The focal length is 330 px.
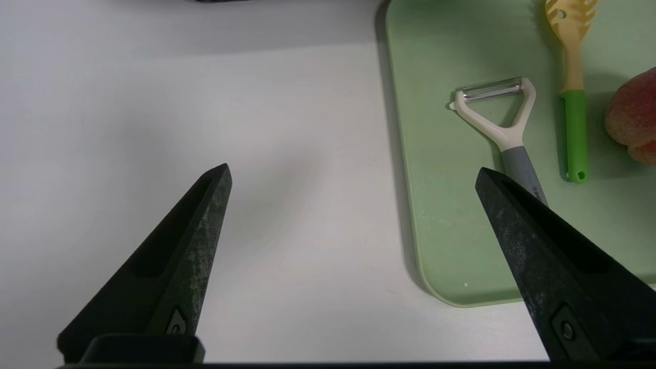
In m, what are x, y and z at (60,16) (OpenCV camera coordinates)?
(-0.233, -0.149, 0.285)

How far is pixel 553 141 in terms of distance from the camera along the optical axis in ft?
0.894

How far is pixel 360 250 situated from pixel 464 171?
0.347 ft

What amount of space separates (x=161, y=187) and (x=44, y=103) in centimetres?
12.5

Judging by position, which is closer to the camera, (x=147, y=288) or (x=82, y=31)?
(x=147, y=288)

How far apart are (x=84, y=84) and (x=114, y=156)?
0.228 ft

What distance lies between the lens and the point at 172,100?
0.903 feet

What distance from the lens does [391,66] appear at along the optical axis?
0.905 ft

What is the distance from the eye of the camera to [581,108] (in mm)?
264

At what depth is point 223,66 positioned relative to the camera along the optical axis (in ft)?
0.921

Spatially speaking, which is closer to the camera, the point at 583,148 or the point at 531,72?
the point at 583,148

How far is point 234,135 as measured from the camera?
271 millimetres

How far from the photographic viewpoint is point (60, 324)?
0.247 meters

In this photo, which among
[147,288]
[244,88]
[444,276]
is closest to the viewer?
[147,288]

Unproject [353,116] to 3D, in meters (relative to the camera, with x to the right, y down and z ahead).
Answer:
(0.022, -0.059, 0.276)

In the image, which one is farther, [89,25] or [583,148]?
[89,25]

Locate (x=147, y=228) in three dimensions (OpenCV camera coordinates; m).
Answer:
(-0.142, 0.033, 0.259)

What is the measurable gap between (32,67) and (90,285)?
19.1 cm

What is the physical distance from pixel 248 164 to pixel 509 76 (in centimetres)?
23.3

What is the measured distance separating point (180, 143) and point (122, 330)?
23.2cm

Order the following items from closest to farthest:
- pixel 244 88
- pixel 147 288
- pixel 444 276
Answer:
pixel 147 288
pixel 444 276
pixel 244 88

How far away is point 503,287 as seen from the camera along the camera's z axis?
255mm

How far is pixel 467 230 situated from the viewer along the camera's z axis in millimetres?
261
